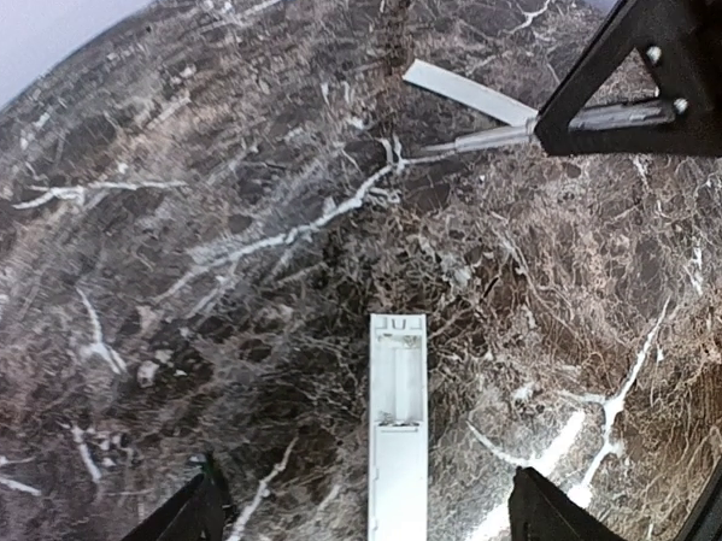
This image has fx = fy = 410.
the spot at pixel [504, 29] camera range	353 millimeters
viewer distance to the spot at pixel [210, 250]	253 millimeters
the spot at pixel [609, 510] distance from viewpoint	195 millimeters
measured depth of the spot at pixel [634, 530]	189 millimeters
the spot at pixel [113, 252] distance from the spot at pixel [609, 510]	368 millimeters
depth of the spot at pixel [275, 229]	259 millimeters
